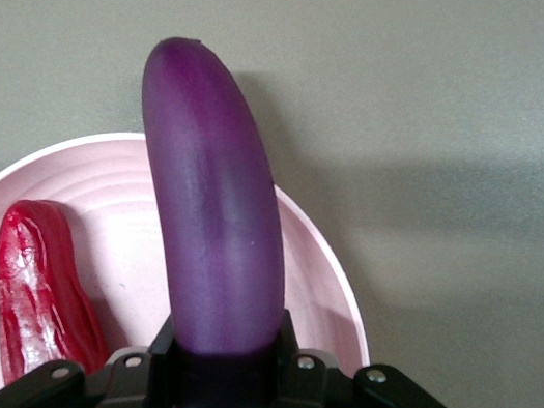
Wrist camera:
Let me know the depth of point column 196, row 361. Answer in metres.
0.112 meters
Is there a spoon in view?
No, there is no spoon in view.
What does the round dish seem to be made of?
Probably plastic
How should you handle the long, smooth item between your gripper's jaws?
Grip it gently but firmly
is point column 295, row 219 closer than 0.081 meters to the camera
no
Need the closer of the plate @ column 320, row 265 and the eggplant @ column 213, row 232 to the camera.
the eggplant
